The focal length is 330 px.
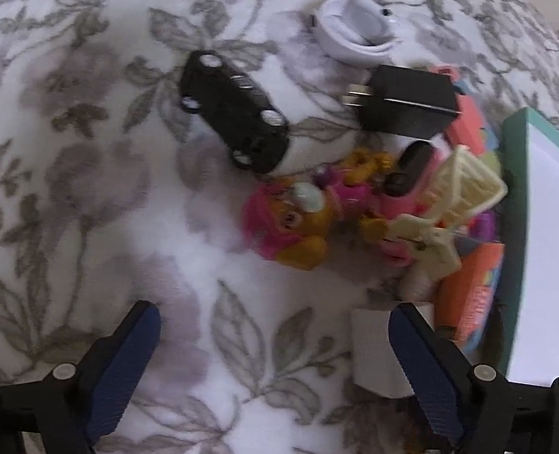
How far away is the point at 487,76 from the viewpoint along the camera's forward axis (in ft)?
0.743

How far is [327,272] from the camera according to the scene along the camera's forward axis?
0.547 feet

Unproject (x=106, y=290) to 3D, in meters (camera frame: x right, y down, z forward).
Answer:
(-0.084, 0.032, 0.142)

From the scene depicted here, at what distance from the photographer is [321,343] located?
0.160 meters

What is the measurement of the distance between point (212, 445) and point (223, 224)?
11.5 centimetres

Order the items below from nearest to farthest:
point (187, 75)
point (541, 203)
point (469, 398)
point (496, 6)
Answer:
1. point (469, 398)
2. point (187, 75)
3. point (541, 203)
4. point (496, 6)

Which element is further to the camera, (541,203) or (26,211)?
(541,203)

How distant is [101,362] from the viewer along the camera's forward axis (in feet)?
0.246

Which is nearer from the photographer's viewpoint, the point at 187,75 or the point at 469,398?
the point at 469,398

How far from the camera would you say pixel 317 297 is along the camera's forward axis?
0.164m

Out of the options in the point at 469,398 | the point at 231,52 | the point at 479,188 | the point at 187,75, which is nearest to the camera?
the point at 469,398

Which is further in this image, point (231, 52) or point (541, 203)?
point (541, 203)

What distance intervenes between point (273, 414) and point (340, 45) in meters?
0.215

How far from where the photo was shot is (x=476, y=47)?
231mm

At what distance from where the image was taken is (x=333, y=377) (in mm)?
158

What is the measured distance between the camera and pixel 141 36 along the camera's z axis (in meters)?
0.168

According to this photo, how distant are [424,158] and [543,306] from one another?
0.593ft

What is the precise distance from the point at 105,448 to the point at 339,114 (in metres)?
0.232

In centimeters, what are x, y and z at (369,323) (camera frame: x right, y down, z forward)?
(4.4, 4.7, 15.0)

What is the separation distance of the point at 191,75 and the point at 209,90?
1.4cm

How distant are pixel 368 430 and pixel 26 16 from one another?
1.198ft

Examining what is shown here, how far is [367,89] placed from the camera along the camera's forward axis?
0.165 m

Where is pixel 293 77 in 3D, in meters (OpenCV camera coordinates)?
(0.009, -0.090, 0.184)
